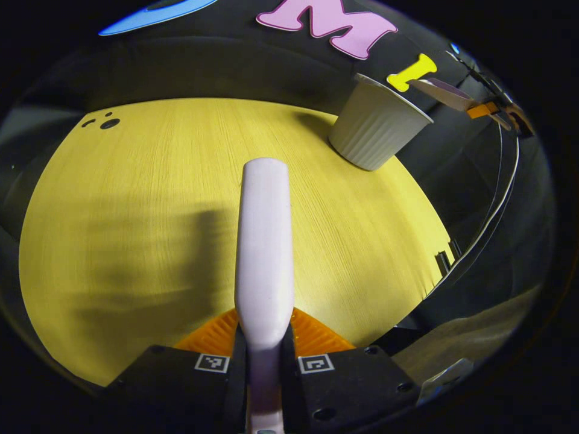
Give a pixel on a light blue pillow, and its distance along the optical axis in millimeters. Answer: Not in this picture.
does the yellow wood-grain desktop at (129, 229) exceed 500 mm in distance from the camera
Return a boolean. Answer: False
